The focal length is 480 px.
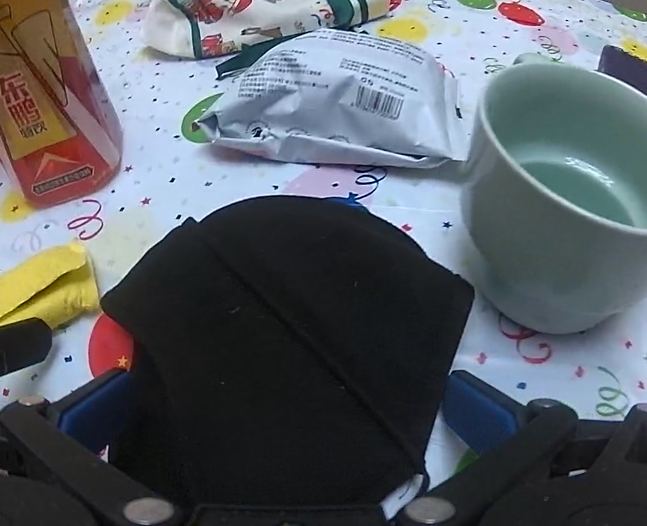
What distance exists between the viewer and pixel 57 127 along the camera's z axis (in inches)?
7.64

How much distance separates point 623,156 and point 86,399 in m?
0.20

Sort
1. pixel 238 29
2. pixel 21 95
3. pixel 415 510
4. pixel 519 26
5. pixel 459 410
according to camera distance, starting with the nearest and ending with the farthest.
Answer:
pixel 415 510 < pixel 459 410 < pixel 21 95 < pixel 238 29 < pixel 519 26

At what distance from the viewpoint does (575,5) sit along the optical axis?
1.155ft

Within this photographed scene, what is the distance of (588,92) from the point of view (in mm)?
151

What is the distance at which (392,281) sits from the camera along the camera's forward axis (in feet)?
0.51

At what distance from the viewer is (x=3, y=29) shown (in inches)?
5.86

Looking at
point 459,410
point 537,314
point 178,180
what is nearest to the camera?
point 459,410

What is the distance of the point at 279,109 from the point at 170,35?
15.0 cm

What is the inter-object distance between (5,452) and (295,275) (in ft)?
0.34

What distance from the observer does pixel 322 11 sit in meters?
0.30

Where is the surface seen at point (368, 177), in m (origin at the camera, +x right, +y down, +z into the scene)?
(0.022, -0.040, 0.222)

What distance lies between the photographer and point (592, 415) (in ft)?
0.48

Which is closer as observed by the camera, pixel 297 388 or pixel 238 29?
pixel 297 388

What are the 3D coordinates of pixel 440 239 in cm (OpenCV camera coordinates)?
(5.0, -1.0, 19.8)

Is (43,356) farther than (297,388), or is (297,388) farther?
(43,356)

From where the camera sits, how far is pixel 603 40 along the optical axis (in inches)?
12.16

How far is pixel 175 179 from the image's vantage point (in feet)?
0.76

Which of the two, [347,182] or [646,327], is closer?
[646,327]

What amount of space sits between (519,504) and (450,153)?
16.9 cm

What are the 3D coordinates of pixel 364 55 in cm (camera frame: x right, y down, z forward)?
(2.1, -9.9, 21.2)

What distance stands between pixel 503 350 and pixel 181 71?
267 millimetres

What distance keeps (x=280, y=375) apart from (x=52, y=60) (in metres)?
0.17
